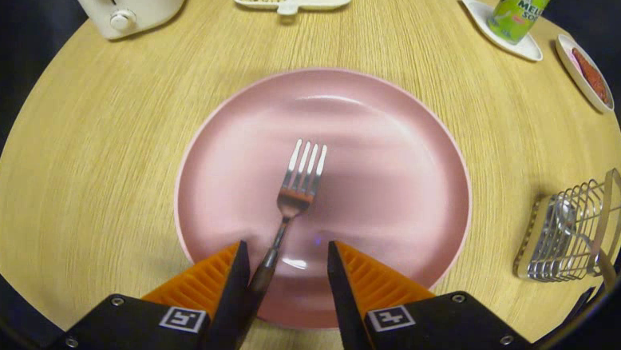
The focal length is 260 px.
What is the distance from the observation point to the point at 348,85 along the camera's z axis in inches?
8.02

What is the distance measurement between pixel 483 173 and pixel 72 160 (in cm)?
41.7

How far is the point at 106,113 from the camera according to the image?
8.33 inches

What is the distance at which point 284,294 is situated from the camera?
0.539ft

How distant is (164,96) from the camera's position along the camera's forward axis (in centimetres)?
22.0

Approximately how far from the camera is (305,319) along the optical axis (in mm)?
148

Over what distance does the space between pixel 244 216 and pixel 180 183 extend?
5.2 cm

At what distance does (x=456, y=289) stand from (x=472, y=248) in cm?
4.3

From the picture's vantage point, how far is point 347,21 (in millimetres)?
259

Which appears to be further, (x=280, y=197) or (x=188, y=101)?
(x=188, y=101)

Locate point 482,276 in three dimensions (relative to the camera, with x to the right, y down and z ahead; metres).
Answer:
(0.153, 0.110, 0.178)

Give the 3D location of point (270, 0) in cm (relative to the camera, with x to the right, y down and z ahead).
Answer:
(-4.5, -24.3, 25.0)

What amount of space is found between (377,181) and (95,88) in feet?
1.093

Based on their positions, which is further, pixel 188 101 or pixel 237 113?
pixel 188 101

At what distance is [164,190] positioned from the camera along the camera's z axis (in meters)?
0.193

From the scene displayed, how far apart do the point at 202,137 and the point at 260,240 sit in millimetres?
93

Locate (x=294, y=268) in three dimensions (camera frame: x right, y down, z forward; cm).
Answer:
(-1.0, 7.6, 17.3)

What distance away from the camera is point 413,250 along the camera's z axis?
0.177m

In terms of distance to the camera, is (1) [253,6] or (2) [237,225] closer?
(2) [237,225]

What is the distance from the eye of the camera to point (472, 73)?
242 millimetres

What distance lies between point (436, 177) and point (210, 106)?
0.207 meters
